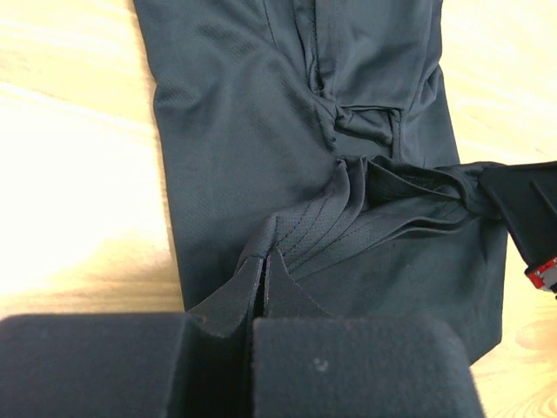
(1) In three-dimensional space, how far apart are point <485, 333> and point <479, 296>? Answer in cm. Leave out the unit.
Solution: 3.6
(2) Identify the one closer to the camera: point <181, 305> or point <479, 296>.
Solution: point <181, 305>
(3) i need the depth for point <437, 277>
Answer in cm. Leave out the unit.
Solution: 25.3
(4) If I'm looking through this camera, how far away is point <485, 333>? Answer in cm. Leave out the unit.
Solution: 27.9
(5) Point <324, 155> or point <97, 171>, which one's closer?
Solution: point <97, 171>
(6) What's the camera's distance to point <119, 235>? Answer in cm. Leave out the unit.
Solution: 16.4
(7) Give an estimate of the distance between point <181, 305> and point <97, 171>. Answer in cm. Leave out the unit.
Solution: 7.7
